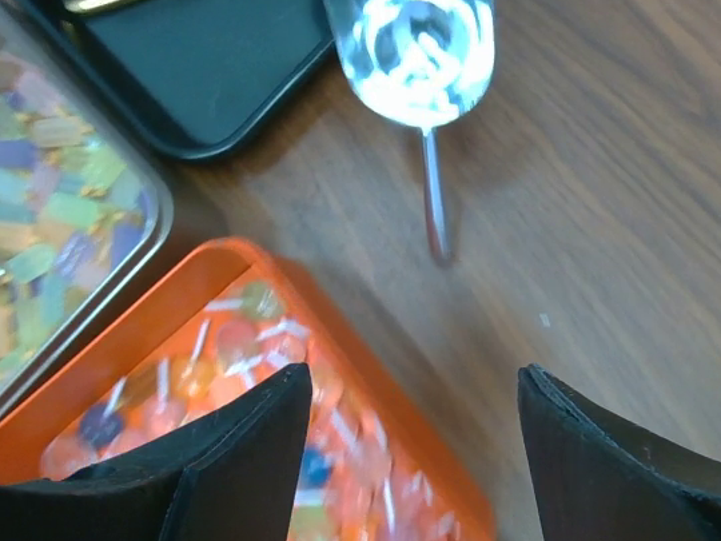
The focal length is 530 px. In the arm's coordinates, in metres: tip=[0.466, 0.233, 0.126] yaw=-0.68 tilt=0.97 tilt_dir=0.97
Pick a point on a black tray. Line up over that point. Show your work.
Black tray: at (194, 63)
Where the gripper would land: (439, 367)
Offset right in the image: about -0.132 m
Offset up in the image: about 0.163 m
Image right, in the arm's axes = (cos(yaw), sin(yaw)) = (cos(-0.68), sin(-0.68)) = (0.778, -0.629)
Image up, in the arm's axes = (-sin(yaw), cos(yaw)) = (0.629, 0.778)
Move = offset right * image right + offset up * image up = -0.132 * (0.778, -0.629) + 0.163 * (0.629, 0.778) = (0.000, 0.210) m
Target = tip + move = (0.466, 0.233) + (0.000, 0.210) = (0.466, 0.443) m
Length of the move = sqrt(0.000^2 + 0.210^2) = 0.210 m
Lined up to begin with (within 0.02 m)? 0.210 >= 0.02, so no
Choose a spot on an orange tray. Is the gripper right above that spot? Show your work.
Orange tray: at (163, 319)
Where the gripper would land: (439, 367)
Offset right in the image: about -0.130 m
Offset up in the image: about 0.022 m
Image right, in the arm's axes = (cos(yaw), sin(yaw)) = (cos(-0.68), sin(-0.68)) = (0.778, -0.629)
Image up, in the arm's axes = (-sin(yaw), cos(yaw)) = (0.629, 0.778)
Move = offset right * image right + offset up * image up = -0.130 * (0.778, -0.629) + 0.022 * (0.629, 0.778) = (-0.087, 0.099) m
Target = tip + move = (0.466, 0.233) + (-0.087, 0.099) = (0.379, 0.332) m
Length of the move = sqrt((-0.087)^2 + 0.099^2) = 0.132 m
Lined up (within 0.02 m)? 0.132 >= 0.02, so no
